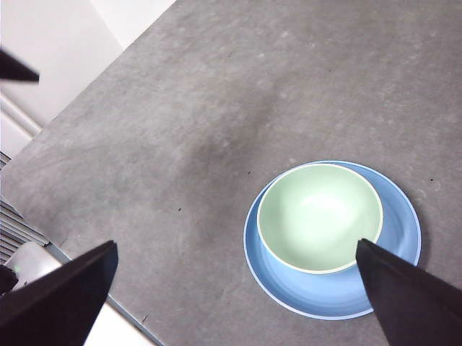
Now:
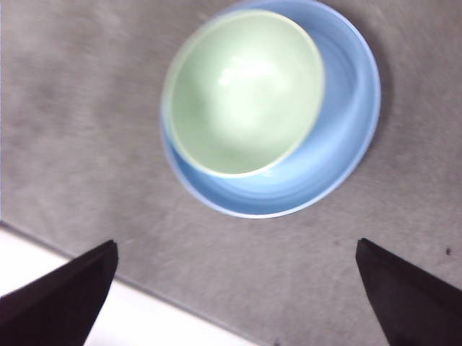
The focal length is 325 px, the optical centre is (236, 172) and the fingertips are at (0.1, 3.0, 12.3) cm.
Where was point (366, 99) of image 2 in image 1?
[408, 250]
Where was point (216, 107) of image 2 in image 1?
[289, 220]
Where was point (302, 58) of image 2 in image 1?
[368, 208]
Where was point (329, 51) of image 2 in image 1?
[385, 209]
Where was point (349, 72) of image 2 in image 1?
[398, 228]
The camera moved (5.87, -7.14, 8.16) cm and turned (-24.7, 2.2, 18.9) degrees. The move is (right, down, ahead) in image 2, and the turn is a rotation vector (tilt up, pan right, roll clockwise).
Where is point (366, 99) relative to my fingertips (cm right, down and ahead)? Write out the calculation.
Same point in image 1: (408, 250)
Lens distortion: small
With the camera's turn undone = (408, 250) rotated by (24.7, -2.2, -18.9) degrees = (390, 51)
Disparity in y = 51 - 99 = -48 px
Pixels from centre = 51 - 172 = -121 px
Depth = (focal length · move down - pixels from centre · move ahead) / disparity = (325 · (-7.14) - (-121) · 8.16) / (-48) = (-2320.5 - (-987.36)) / (-48) = -1333.14 / (-48) = 27.8 cm
Right of the camera = (x - centre x) · depth / focal length = (366 - 236) · 27.8 / 325 = 11.1 cm
Down from the camera = (y - centre y) · depth / focal length = (99 - 172) · 27.8 / 325 = -6.2 cm
From the fingertips = (right, down, depth) - fingertips = (11.1, -6.2, 27.8) - (0.1, 3.0, 12.3) = (11.0, -9.2, 15.5) cm
Would the fingertips close on that exact spot? no
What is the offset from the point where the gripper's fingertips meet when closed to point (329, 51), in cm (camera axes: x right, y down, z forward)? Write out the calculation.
Same point in image 1: (385, 209)
Lens distortion: small
With the camera's turn undone = (385, 209) rotated by (24.7, -2.2, -18.9) degrees = (361, 15)
Disparity in y = 15 - 51 = -36 px
Pixels from centre = 15 - 172 = -157 px
Depth = (focal length · move down - pixels from centre · move ahead) / disparity = (325 · (-7.14) - (-157) · 8.16) / (-36) = (-2320.5 - (-1281.12)) / (-36) = -1039.38 / (-36) = 28.9 cm
Right of the camera = (x - centre x) · depth / focal length = (329 - 236) · 28.9 / 325 = 8.3 cm
Down from the camera = (y - centre y) · depth / focal length = (51 - 172) · 28.9 / 325 = -10.8 cm
From the fingertips = (right, down, depth) - fingertips = (8.3, -10.8, 28.9) - (0.1, 3.0, 12.3) = (8.2, -13.8, 16.6) cm
Would the fingertips close on that exact spot? no
